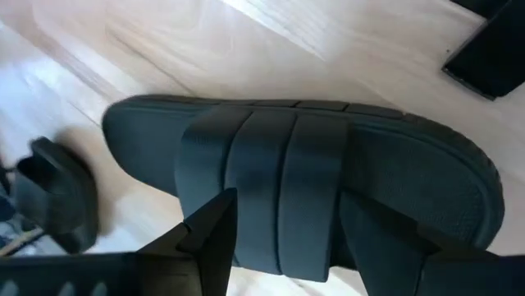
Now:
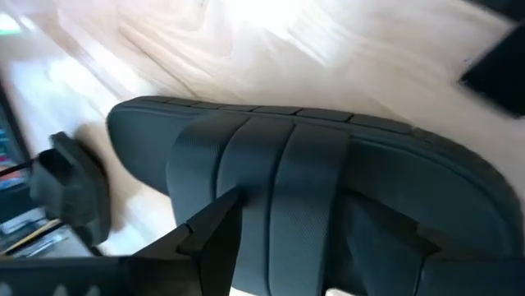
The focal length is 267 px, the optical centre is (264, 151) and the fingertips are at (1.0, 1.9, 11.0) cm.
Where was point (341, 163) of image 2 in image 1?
[343, 150]
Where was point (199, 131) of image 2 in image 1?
[205, 127]
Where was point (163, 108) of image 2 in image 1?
[162, 106]
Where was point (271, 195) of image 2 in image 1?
[279, 187]
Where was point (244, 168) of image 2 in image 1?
[251, 162]
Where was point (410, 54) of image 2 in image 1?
[398, 46]
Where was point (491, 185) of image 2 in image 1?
[473, 157]
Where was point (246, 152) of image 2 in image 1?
[253, 145]
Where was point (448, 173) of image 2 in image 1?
[437, 149]
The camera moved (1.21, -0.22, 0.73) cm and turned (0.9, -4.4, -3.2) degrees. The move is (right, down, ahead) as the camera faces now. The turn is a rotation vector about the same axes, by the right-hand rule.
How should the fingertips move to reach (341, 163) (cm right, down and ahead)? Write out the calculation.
Same point in image 1: (343, 150)
Lens distortion: small
Corrected for the turn = (343, 150) rotated by (-0.9, 4.4, 3.2) degrees = (366, 159)
Parallax in x = 366 - 341 = 25 px
Pixels from centre = 366 - 264 = 102 px
Depth = (focal length * move right - pixels from centre * move ahead) / parallax = (267 * 1.21 - 102 * 0.73) / 25 = (323.07 - 74.46) / 25 = 248.61 / 25 = 9.9 cm
Right of the camera = (x - centre x) * depth / focal length = (341 - 264) * 9.9 / 267 = 2.9 cm
Down from the camera = (y - centre y) * depth / focal length = (163 - 151) * 9.9 / 267 = 0.4 cm
Offset = (right, down, depth) - fingertips = (2.9, 0.4, 9.9) - (1.0, 1.9, 11.0) = (1.9, -1.5, -1.1) cm
Between the fingers? maybe
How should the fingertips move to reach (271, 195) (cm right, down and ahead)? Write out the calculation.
Same point in image 1: (279, 187)
Lens distortion: small
Corrected for the turn = (279, 187) rotated by (-0.9, 4.4, 3.2) degrees = (298, 193)
Parallax in x = 298 - 271 = 27 px
Pixels from centre = 298 - 264 = 34 px
Depth = (focal length * move right - pixels from centre * move ahead) / parallax = (267 * 1.21 - 34 * 0.73) / 27 = (323.07 - 24.82) / 27 = 298.25 / 27 = 11.0 cm
Right of the camera = (x - centre x) * depth / focal length = (271 - 264) * 11.0 / 267 = 0.3 cm
Down from the camera = (y - centre y) * depth / focal length = (195 - 151) * 11.0 / 267 = 1.8 cm
Offset = (right, down, depth) - fingertips = (0.3, 1.8, 11.0) - (1.0, 1.9, 11.0) = (-0.7, -0.1, 0.0) cm
Between the fingers? yes
